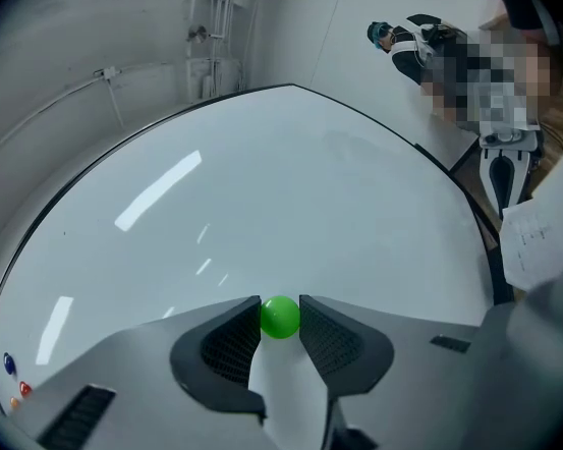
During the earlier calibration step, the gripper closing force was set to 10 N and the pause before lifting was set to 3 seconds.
Need depth of the spot at pixel 163,95 from the camera. (Unit: centimetres) Digits only. -> 97.4
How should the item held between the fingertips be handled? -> Grip it gently so it does not roll away.
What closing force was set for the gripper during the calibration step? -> 10 N
Is the distance from the camera to the spot at pixel 346,200 smaller than the distance from the camera to the green magnet at 279,318? -> no
How far back is the spot at pixel 224,104 relative to the spot at pixel 337,250, as seen by the camera in centimetres? Digits only. -> 13.1
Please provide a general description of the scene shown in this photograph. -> A gripper with dark, ridged fingertips holds a bright green ball above a glossy white surface. A few small coloured round objects are visible at the lower left edge. At the upper right, there is a person whose image is partly pixelated, along with what appears to be another gripper.
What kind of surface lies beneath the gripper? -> It is a smooth, glossy white surface with a dark edge.
How far away from the viewer does the spot at pixel 406,172 sit in centimetres? Digits only. -> 29.9
